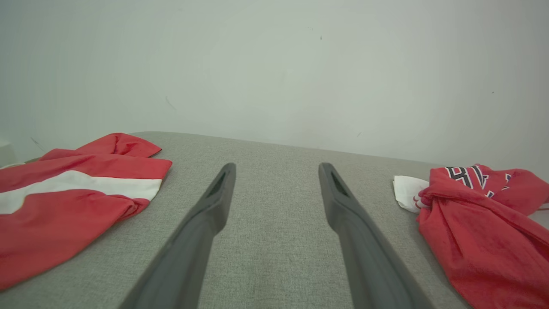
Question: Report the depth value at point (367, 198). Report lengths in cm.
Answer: 29.5

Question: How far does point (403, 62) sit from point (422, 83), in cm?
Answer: 8.4

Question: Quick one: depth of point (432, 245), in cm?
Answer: 22.3

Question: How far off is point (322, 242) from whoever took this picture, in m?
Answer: 0.220

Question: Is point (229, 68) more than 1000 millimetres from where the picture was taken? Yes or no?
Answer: no

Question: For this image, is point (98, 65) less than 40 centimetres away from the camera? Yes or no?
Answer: no

